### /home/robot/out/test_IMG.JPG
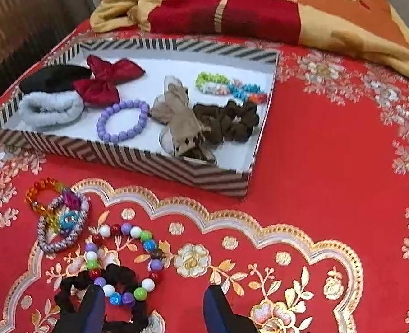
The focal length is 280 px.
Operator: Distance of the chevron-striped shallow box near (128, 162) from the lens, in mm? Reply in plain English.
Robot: It's 250 mm away.
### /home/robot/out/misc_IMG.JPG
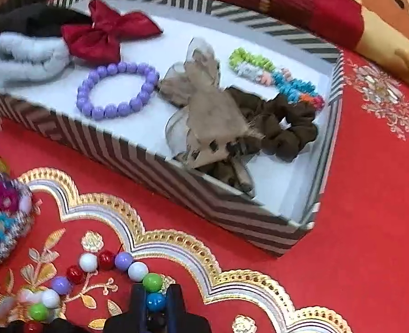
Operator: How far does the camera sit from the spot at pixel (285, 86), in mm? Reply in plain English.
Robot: The depth is 234 mm.
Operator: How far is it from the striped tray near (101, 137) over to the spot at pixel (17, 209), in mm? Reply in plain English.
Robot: roughly 67 mm
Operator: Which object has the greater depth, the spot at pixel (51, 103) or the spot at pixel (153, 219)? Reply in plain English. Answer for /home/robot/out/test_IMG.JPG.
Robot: The spot at pixel (51, 103) is deeper.
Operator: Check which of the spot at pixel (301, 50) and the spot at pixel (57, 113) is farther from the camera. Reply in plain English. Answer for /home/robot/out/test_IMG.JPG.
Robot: The spot at pixel (301, 50) is the farther one.
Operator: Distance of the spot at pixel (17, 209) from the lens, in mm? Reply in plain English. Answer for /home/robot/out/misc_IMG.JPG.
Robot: Depth: 134 mm.
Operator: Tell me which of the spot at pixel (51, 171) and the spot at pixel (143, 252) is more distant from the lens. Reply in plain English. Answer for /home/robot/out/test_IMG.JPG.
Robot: The spot at pixel (51, 171) is further.
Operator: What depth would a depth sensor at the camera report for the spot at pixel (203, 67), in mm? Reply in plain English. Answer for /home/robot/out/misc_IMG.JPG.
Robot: About 188 mm from the camera.
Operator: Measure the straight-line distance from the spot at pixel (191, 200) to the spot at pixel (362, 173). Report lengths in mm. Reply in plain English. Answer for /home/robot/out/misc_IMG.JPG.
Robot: Around 145 mm.
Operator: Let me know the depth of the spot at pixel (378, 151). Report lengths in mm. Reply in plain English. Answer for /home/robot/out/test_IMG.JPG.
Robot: The depth is 283 mm.
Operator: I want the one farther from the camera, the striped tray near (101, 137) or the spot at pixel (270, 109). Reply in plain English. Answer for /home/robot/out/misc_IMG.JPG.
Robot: It would be the spot at pixel (270, 109).
